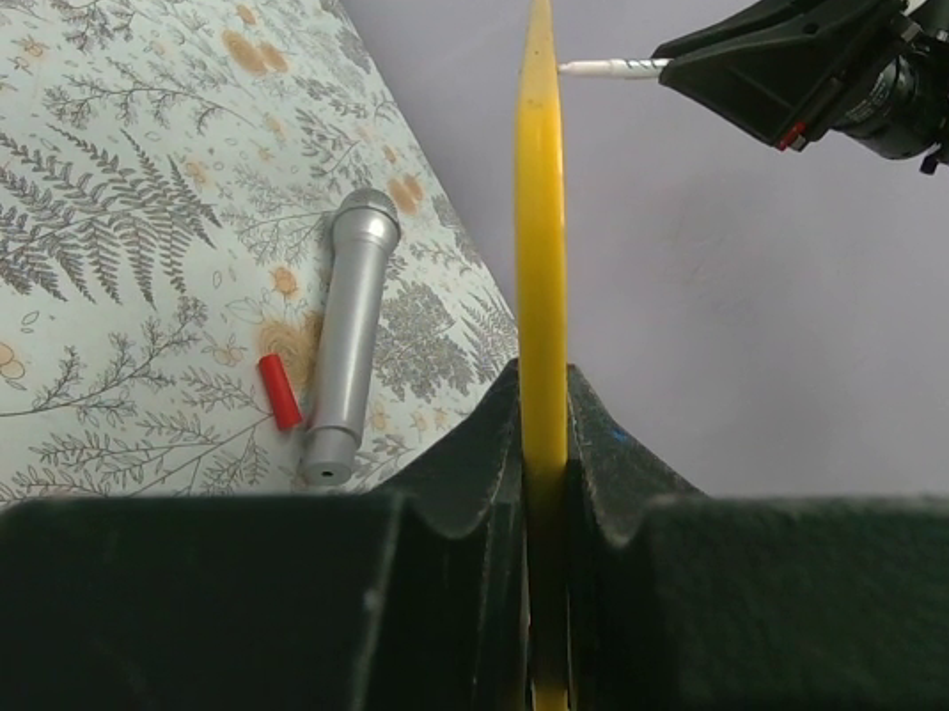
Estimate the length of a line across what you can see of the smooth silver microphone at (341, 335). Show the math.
Actual size ≈ 3.2 cm
Edges: (321, 332), (375, 342)
Size in pixels = √((375 - 321)² + (342 - 332)²) = 55 px
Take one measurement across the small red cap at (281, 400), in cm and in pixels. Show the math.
Actual size ≈ 4.3 cm
Edges: (267, 354), (291, 428)
Size in pixels = √((291 - 267)² + (428 - 354)²) = 78 px
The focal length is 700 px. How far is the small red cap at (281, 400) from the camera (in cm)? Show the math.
Distance from the camera = focal length × actual size / size in pixels = 700 × 4.3 / 78 = 38.6 cm
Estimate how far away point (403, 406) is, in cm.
48.2
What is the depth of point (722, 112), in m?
0.39
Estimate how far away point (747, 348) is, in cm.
73.4
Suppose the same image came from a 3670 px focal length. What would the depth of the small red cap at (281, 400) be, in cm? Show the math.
Distance from the camera = focal length × actual size / size in pixels = 3670 × 4.3 / 78 = 202.3 cm
